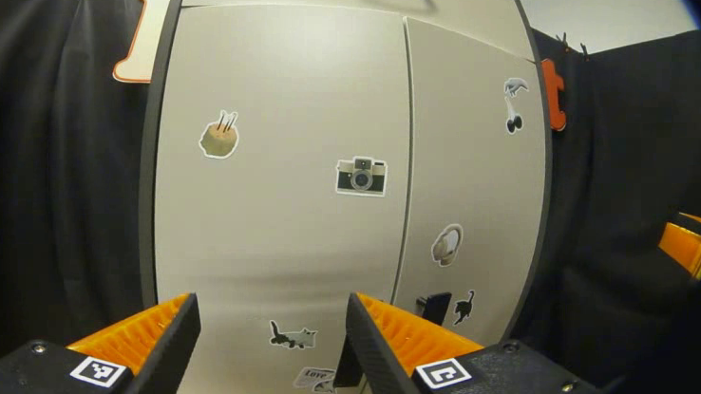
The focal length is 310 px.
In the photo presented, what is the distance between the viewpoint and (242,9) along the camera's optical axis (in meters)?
0.251

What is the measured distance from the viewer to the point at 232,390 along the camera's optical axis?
292mm

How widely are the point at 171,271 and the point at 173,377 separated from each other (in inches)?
8.13

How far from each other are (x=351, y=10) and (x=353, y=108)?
0.449 ft

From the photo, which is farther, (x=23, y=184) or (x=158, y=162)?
(x=23, y=184)

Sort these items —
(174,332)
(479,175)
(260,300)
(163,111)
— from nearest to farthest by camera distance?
1. (174,332)
2. (163,111)
3. (260,300)
4. (479,175)

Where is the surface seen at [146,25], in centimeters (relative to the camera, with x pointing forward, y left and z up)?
(47.1, 44.6, 45.0)

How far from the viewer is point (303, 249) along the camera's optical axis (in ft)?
0.940

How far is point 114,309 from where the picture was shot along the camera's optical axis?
53.9 cm

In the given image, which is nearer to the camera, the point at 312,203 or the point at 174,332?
the point at 174,332

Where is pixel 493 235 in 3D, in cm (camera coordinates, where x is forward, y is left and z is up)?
(35.5, -18.4, -5.9)

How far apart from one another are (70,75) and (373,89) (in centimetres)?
69.1

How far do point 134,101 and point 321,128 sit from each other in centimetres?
51.6

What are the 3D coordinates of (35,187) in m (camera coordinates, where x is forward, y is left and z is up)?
(0.366, 0.625, -0.002)

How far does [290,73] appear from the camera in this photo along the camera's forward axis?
26.8cm

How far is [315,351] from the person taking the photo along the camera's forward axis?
1.004ft

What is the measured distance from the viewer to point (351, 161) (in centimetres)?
29.0

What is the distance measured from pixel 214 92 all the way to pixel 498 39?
0.397 metres

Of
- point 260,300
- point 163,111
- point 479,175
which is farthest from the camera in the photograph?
point 479,175

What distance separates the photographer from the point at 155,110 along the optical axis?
9.33 inches

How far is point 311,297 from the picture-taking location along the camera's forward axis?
29.4cm

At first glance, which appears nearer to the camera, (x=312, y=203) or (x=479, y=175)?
(x=312, y=203)

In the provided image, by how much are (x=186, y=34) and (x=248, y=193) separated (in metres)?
0.202
